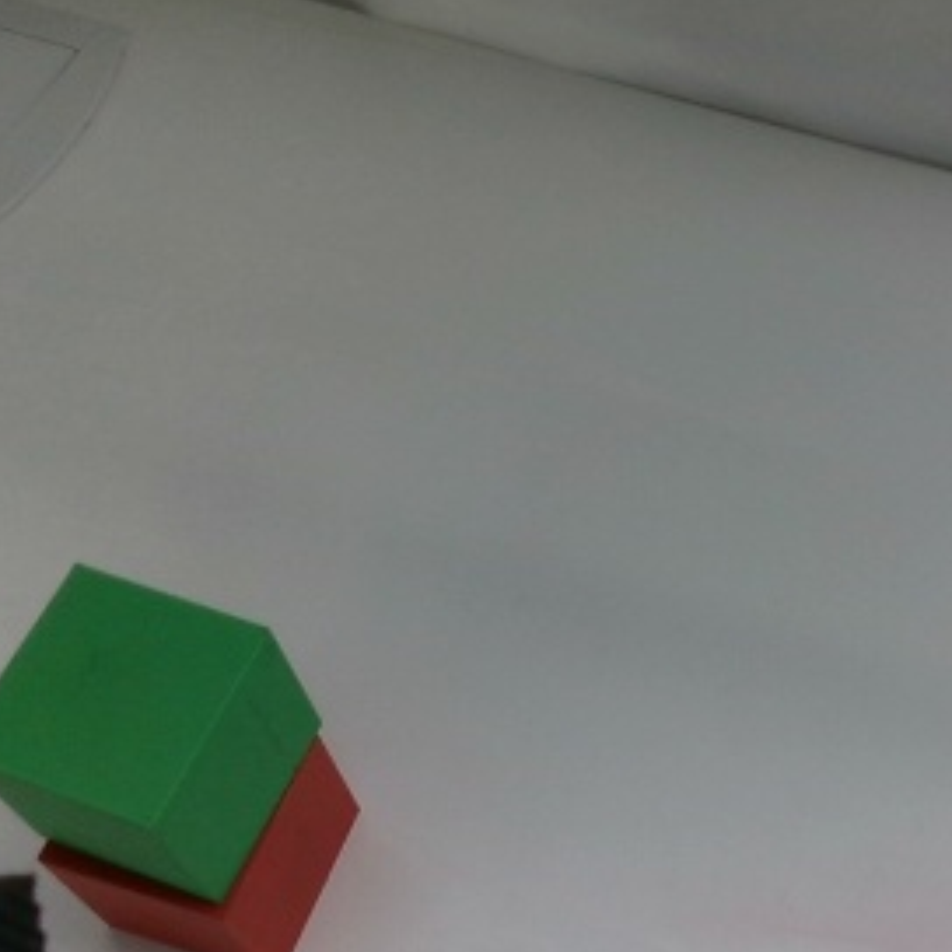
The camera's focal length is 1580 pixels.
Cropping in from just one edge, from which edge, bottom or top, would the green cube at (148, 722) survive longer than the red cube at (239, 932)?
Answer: bottom
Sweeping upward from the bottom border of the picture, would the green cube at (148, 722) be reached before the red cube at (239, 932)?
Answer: no
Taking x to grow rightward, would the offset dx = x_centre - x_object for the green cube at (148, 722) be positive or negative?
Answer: positive
